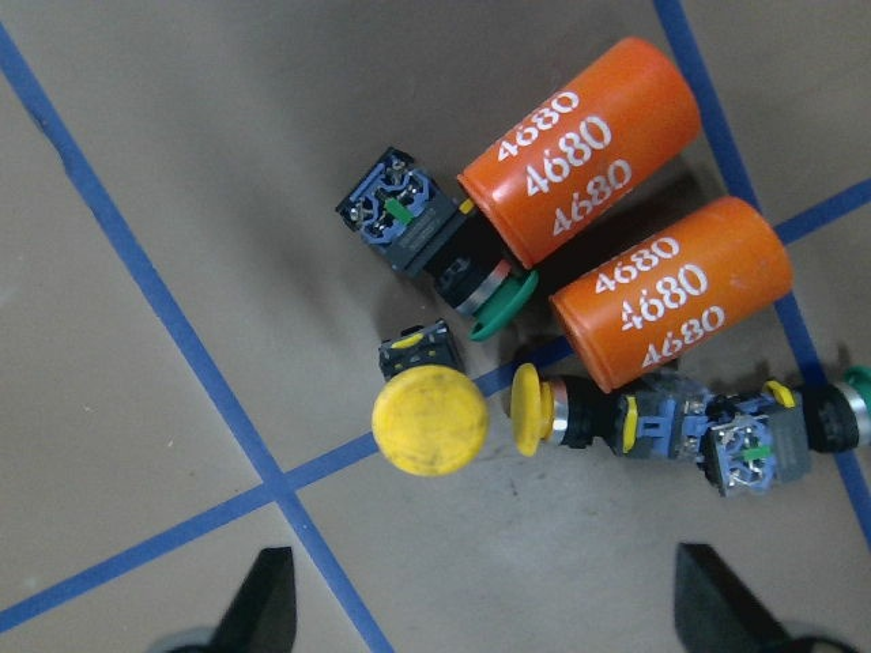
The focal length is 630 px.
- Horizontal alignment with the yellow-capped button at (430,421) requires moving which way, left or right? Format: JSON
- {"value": "left"}
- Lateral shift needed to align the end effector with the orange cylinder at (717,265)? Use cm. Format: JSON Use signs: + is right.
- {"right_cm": 8.9}
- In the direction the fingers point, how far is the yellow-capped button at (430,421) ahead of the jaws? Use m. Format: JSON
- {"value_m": 0.047}
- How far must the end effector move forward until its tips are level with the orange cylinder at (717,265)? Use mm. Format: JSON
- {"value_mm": 75}
